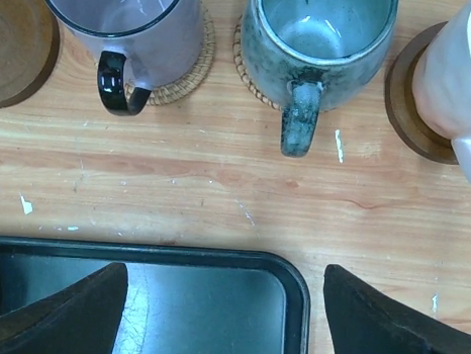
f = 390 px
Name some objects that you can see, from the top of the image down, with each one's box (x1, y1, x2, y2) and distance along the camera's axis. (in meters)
1. brown wooden coaster: [148, 5, 215, 105]; 0.305 m
2. woven coaster: [232, 18, 281, 110]; 0.306 m

